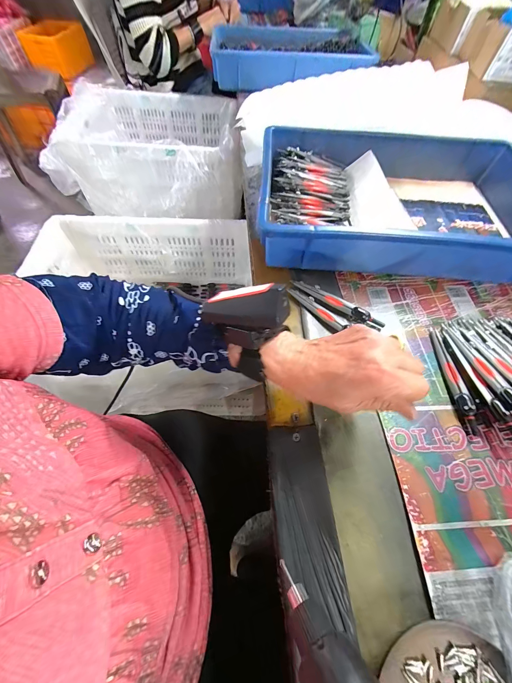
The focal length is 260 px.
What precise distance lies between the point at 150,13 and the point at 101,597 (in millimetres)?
1272

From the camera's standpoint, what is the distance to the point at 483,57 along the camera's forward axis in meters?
0.525

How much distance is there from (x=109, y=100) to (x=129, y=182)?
298mm

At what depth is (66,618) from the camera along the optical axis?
15.5cm

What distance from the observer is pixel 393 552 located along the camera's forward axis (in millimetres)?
224

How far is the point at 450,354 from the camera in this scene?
12.27 inches

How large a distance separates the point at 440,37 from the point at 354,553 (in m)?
1.056

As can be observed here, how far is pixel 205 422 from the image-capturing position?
1.403 feet

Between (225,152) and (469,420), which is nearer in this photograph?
(469,420)

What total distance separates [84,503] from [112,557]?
0.044 meters

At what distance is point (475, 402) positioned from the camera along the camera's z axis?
0.279 meters

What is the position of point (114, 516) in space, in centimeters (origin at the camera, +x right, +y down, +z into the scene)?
(-11.4, 14.1, 21.3)

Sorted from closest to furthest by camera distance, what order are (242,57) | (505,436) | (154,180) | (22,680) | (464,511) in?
(22,680), (464,511), (505,436), (242,57), (154,180)

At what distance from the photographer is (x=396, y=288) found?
37.3 cm

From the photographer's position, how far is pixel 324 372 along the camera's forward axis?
8.21 inches

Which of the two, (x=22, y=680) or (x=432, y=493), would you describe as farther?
(x=432, y=493)

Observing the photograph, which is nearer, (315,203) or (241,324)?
(241,324)

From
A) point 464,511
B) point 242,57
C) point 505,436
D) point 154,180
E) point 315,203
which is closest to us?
point 464,511

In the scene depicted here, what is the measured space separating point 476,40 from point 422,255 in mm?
604

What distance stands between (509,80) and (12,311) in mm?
904

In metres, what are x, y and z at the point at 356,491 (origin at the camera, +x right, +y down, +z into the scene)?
(0.093, 0.138, 0.244)

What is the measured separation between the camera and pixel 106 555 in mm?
191

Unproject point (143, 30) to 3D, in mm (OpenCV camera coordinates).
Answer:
(-320, -886, 754)
